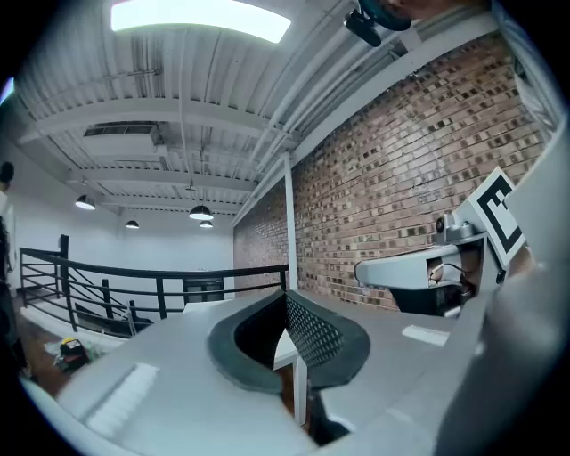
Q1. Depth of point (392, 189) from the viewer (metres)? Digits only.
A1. 0.79

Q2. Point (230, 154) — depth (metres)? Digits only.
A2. 2.08

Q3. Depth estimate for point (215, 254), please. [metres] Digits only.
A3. 5.75

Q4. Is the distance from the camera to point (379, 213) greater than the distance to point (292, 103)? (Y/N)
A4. N

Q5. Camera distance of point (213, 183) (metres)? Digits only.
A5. 2.95

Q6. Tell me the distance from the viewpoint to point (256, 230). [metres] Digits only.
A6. 3.31

